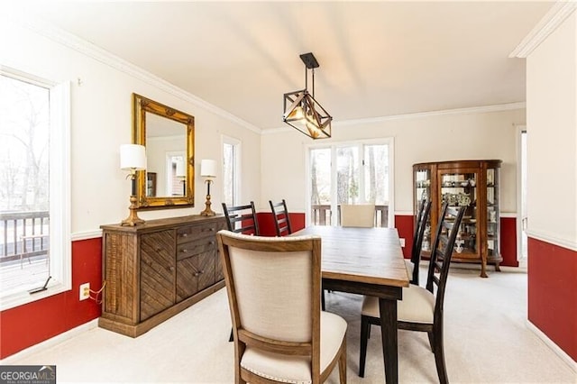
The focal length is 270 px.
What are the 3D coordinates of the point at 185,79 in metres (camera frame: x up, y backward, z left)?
(1.25, -2.99, 1.15)

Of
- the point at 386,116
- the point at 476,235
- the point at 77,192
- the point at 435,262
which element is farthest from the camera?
the point at 386,116

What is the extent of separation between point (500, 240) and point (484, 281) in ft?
3.08

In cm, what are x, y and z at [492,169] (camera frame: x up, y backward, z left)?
(31, -375, -284)

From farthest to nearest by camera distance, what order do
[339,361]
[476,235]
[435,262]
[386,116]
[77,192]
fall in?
1. [386,116]
2. [476,235]
3. [77,192]
4. [435,262]
5. [339,361]

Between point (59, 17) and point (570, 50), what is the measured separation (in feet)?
11.7

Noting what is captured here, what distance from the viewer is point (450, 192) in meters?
3.84

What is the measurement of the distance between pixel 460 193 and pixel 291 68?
9.52 feet

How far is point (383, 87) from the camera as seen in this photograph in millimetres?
3260

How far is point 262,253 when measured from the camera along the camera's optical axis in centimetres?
105

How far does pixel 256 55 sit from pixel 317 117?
2.61ft

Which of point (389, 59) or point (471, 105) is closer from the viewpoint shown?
point (389, 59)

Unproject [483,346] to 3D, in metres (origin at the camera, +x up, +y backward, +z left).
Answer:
(-1.17, -2.03, -1.47)

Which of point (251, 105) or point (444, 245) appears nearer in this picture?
point (444, 245)

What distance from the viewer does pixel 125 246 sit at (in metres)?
2.29

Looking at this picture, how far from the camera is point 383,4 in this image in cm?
178

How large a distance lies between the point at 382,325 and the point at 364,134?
147 inches

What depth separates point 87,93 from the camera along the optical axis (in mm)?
2340

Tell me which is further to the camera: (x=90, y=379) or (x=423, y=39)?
(x=423, y=39)

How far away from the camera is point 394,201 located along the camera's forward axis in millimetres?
4457

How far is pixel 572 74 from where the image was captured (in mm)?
1806

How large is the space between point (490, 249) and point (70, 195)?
4.91 meters

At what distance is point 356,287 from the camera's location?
145cm
